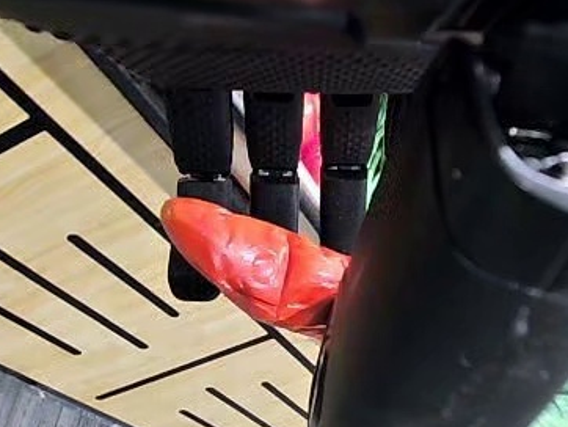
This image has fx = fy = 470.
For the spot at pixel <156, 380> versus the spot at pixel <421, 424>, closer to the camera is the spot at pixel <421, 424>.
The camera is separated from the spot at pixel <411, 33> by 5.4 centimetres.
When the spot at pixel <549, 264> and the spot at pixel <361, 255> are compared by distance to the camera, the closer is the spot at pixel <549, 264>.
The spot at pixel <275, 291> appears at a camera distance of 11.8 centimetres.
Along the camera's viewing axis, the spot at pixel <145, 10> is 5.4 centimetres out.
From the spot at pixel <421, 424> to the spot at pixel <145, 10> it is 6.5 centimetres.
The segment joining the spot at pixel <361, 255> and the spot at pixel <275, 291> has a length of 5.3 centimetres.
